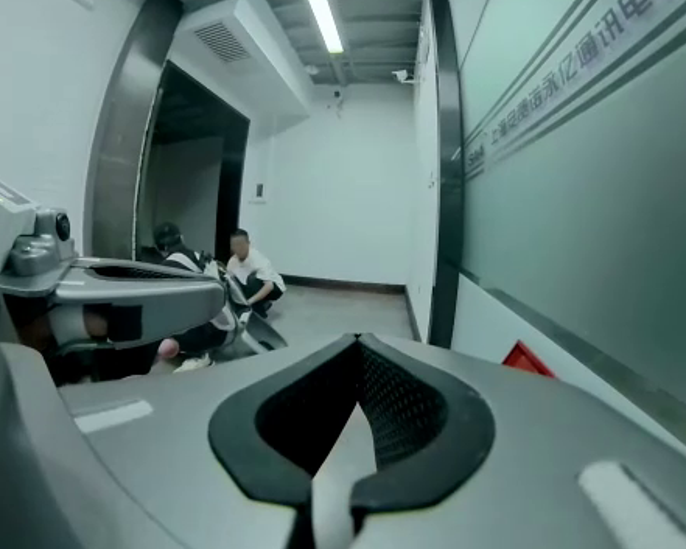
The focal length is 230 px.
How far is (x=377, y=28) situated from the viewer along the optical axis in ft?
6.15

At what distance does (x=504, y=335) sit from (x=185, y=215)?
475.6cm

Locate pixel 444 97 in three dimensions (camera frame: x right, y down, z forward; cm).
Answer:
(55.0, -93.8, 95.3)

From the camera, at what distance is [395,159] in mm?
3198

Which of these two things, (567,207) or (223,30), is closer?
(567,207)

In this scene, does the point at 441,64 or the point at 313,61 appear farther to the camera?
the point at 313,61

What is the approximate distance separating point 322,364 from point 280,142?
4149 millimetres

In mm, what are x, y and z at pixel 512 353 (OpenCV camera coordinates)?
(426, 224, 522)

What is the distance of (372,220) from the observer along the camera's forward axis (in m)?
3.44

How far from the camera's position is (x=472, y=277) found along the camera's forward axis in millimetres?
945

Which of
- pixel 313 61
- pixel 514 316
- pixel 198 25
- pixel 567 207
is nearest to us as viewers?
pixel 567 207

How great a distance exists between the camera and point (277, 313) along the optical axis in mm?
2654

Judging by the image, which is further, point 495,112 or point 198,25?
point 198,25

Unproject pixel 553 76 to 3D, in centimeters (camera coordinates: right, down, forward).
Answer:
(48.5, -42.2, 28.7)

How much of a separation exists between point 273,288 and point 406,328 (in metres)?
1.43

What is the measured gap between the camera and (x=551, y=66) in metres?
0.28

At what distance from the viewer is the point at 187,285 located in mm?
131

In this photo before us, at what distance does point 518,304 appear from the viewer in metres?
0.57

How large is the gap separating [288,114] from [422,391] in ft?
14.28

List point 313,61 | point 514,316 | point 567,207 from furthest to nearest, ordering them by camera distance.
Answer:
point 313,61 > point 514,316 > point 567,207

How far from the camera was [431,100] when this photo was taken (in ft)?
4.78

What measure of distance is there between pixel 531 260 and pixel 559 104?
1.285 ft

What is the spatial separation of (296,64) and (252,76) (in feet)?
2.29
